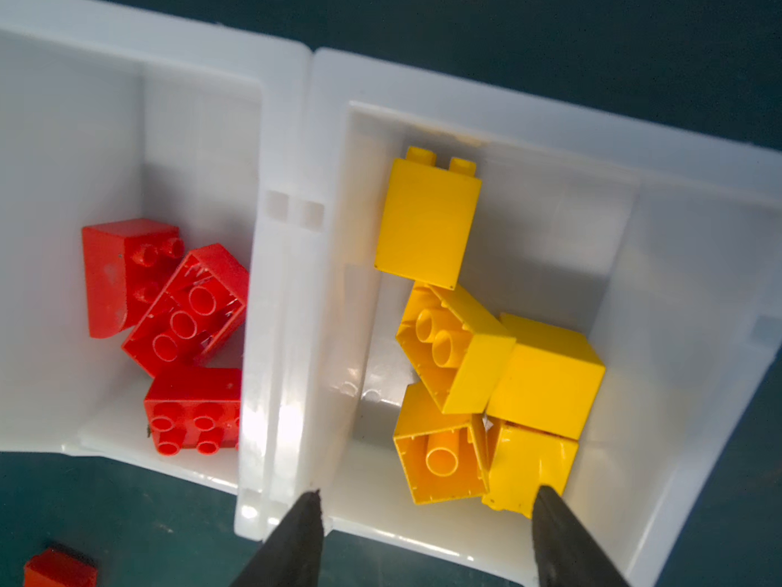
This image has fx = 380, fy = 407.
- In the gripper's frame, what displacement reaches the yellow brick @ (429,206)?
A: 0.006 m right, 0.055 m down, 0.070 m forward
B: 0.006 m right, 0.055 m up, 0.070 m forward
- B
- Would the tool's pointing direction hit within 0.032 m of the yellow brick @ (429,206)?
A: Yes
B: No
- B
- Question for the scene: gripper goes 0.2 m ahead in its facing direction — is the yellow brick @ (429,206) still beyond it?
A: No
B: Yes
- A
